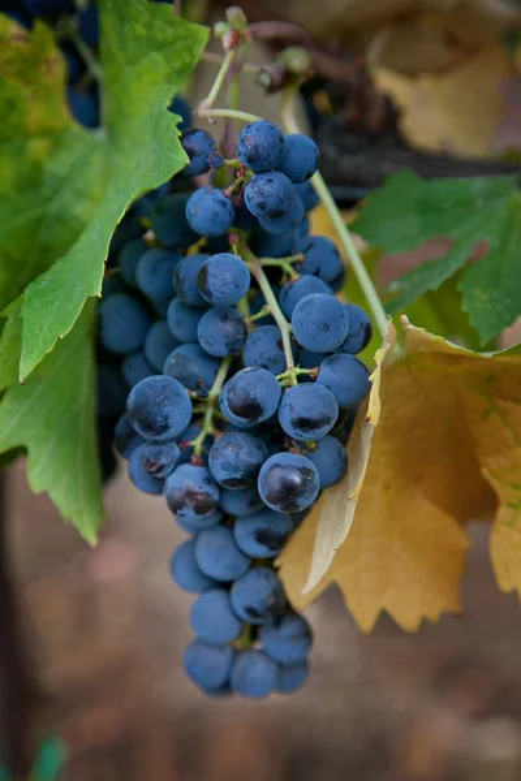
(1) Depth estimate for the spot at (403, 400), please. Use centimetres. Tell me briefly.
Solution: The distance between the lens and the spot at (403, 400) is 33.7 centimetres.
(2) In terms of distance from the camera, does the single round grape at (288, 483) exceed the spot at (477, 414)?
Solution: nope
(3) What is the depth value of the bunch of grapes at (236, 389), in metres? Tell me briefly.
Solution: The bunch of grapes at (236, 389) appears at a camera distance of 0.293 metres.
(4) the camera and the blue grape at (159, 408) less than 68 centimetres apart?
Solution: yep
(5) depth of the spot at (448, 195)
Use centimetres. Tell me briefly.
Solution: The estimated depth of the spot at (448, 195) from the camera is 42.4 centimetres.
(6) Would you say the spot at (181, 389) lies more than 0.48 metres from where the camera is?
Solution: nope
